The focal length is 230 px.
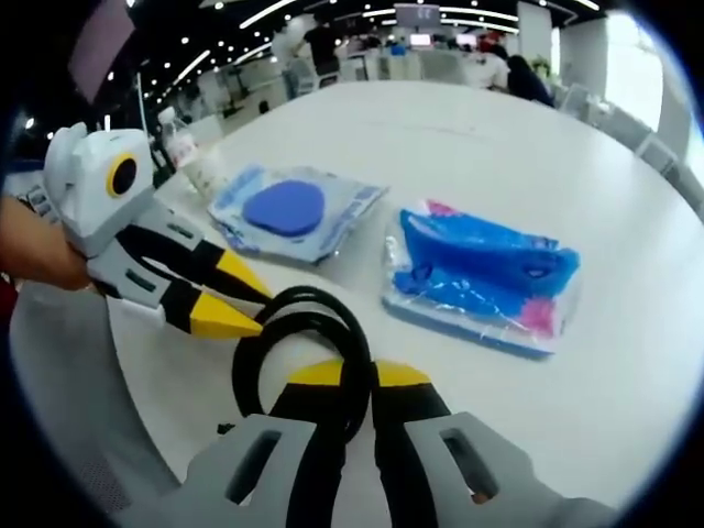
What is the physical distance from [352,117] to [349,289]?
17.46 inches

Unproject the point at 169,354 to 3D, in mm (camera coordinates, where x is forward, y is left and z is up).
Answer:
(154, 176, -90)

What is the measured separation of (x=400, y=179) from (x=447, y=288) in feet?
0.516

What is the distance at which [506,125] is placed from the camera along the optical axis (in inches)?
14.11

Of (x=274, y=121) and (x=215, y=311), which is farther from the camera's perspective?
(x=274, y=121)

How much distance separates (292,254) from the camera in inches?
7.67

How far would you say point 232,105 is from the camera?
3.829 m

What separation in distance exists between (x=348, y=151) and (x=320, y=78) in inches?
115.92

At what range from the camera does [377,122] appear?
40.5cm

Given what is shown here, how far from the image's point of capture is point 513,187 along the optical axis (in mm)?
224

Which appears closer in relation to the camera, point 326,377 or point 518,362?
point 326,377

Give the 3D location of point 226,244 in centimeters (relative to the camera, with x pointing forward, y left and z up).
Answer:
(23.6, 14.8, 1.7)

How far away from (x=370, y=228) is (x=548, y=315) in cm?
16.7

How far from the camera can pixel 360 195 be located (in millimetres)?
218

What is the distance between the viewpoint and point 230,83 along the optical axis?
3.442 metres

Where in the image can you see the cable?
(288, 341)

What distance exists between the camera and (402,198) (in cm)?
23.4

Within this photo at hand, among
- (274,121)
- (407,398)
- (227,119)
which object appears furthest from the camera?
(227,119)
